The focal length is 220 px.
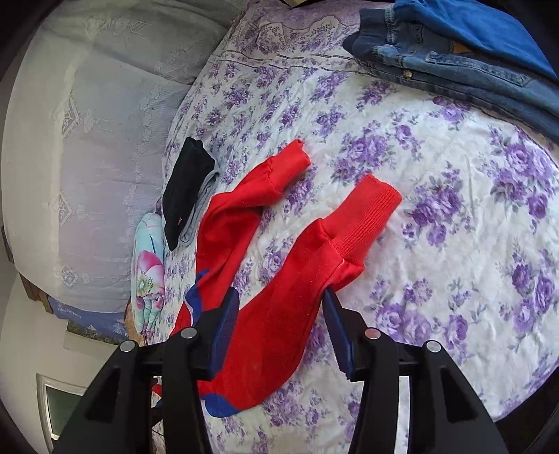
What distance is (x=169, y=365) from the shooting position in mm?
56

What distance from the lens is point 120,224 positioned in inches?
32.50

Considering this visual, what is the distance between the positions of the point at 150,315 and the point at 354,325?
90.1 cm

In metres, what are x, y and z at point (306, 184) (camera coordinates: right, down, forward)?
(0.030, -0.064, 0.251)

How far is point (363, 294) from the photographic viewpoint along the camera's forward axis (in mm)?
163

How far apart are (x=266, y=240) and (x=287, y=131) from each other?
0.594ft

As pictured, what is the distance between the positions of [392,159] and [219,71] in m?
0.61

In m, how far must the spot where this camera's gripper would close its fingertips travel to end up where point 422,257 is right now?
0.10

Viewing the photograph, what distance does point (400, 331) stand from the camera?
130 millimetres

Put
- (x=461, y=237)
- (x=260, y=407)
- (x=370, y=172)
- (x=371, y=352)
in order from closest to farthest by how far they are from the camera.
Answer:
(x=371, y=352), (x=461, y=237), (x=370, y=172), (x=260, y=407)

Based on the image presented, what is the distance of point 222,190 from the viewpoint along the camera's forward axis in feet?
1.52

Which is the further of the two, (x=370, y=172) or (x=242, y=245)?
(x=242, y=245)

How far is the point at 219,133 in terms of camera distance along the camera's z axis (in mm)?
569

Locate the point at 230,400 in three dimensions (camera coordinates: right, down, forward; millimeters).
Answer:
(-76, 241, 248)

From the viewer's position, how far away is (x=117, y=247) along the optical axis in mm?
888

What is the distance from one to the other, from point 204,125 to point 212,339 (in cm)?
66.0

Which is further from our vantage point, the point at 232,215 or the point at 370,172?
the point at 232,215

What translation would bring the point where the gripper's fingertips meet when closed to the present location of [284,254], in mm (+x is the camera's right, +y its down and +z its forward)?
(3, -18, 124)

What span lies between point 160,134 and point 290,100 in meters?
0.57

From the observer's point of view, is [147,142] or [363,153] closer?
[363,153]

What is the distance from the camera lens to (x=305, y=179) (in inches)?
10.01

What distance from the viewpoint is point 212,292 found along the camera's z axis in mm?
363

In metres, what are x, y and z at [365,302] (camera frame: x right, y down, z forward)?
(0.068, 0.052, 0.159)

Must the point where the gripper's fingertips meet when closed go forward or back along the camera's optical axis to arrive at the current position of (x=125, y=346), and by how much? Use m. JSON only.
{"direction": "back", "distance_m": 0.069}

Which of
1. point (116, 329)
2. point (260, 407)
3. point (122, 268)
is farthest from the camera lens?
point (116, 329)

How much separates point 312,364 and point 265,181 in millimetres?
215

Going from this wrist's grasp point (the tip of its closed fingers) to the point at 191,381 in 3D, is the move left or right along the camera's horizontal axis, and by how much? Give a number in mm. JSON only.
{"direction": "left", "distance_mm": 29}
